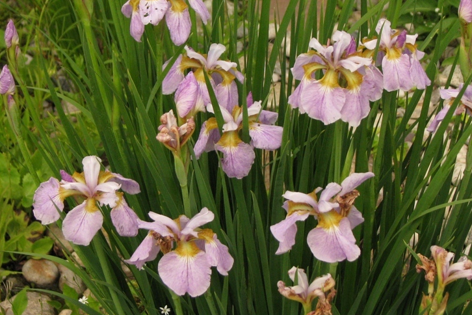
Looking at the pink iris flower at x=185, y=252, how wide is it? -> about 6.6 cm
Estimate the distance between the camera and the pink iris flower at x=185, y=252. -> about 70.3 cm
